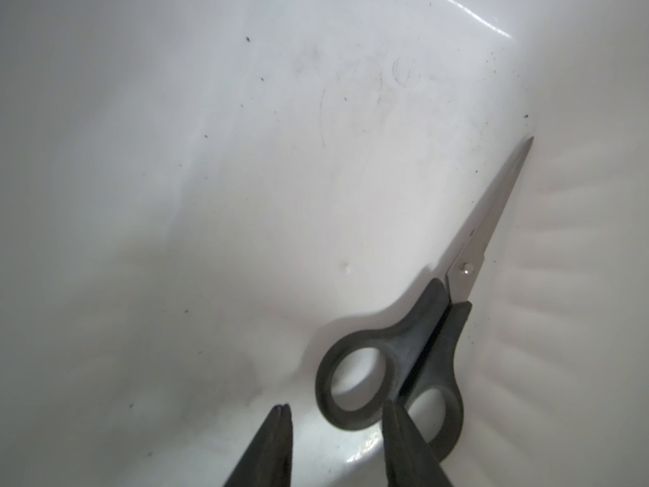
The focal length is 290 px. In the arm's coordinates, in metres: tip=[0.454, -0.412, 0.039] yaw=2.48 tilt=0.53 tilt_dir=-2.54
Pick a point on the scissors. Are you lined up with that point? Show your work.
Scissors: pixel (417, 344)
Where the gripper would land: (333, 395)
Offset right in the picture ≈ 0.034 m
Offset up in the picture ≈ 0.016 m
Picture right, in the arm's axes = (cos(yaw), sin(yaw)) = (cos(2.48), sin(2.48)) = (-0.789, 0.614)
Picture up, in the arm's axes = (-sin(yaw), cos(yaw)) = (-0.614, -0.789)
Move = offset right × picture right + offset up × picture up = 0.034 × (-0.789, 0.614) + 0.016 × (-0.614, -0.789) = (-0.037, 0.008) m
Target = tip + move = (0.454, -0.412) + (-0.037, 0.008) = (0.417, -0.404) m
Length of the move = √((-0.037)² + 0.008²) = 0.038 m
Lined up (within 0.02 m)? 0.038 ≥ 0.02, so no
